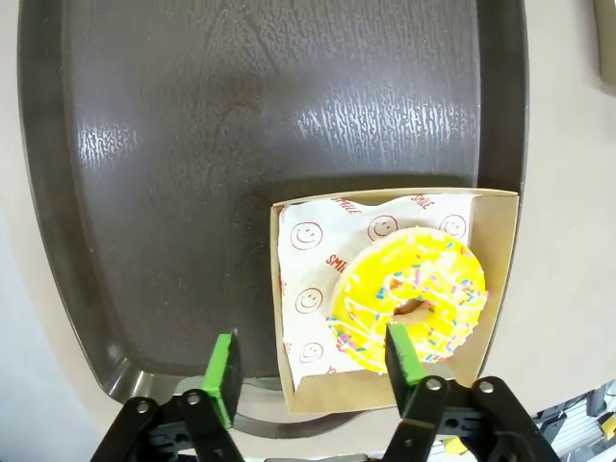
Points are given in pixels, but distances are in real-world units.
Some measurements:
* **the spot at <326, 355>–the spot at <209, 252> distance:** 9.8cm
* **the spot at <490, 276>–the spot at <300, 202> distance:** 12.4cm
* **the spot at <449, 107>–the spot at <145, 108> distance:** 17.1cm
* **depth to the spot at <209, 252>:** 20.6cm
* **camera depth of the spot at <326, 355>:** 21.4cm
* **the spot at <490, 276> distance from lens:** 19.2cm
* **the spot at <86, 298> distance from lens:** 20.7cm
